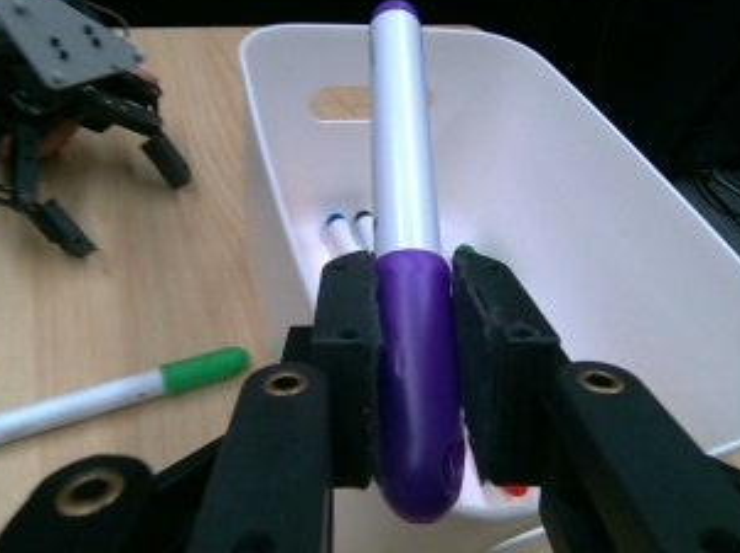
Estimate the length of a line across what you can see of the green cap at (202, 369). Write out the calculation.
True size ~ 4.6 cm
Edges: (162, 381), (247, 357)
Size in the image = sqrt((247 - 162)**2 + (381 - 357)**2) = 88 px
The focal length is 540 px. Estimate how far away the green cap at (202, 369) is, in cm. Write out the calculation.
Distance = focal length * true size / size in the image = 540 * 4.6 / 88 = 28.2 cm
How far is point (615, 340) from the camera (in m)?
0.289
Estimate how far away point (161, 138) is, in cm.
37.1
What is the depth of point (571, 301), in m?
0.316
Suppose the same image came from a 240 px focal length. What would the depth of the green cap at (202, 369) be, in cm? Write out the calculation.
Distance = focal length * true size / size in the image = 240 * 4.6 / 88 = 12.5 cm
